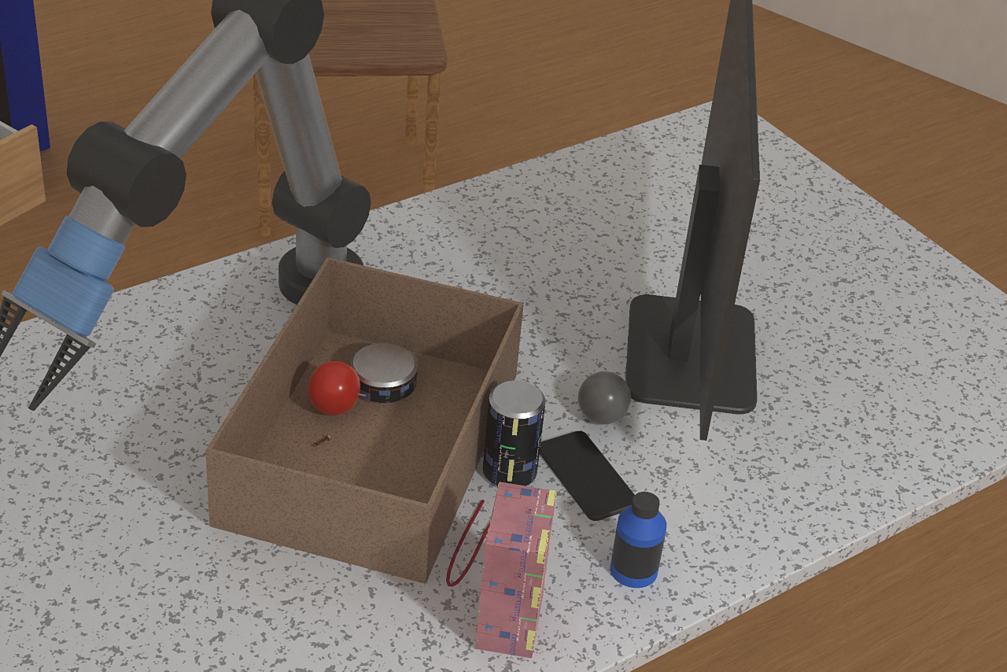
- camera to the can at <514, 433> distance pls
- About 1.93 meters.
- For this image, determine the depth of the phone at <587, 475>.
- About 2.01 meters.
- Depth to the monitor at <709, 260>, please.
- About 2.07 meters.
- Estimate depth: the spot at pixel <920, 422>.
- About 2.15 meters.
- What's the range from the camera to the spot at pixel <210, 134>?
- About 4.23 meters.
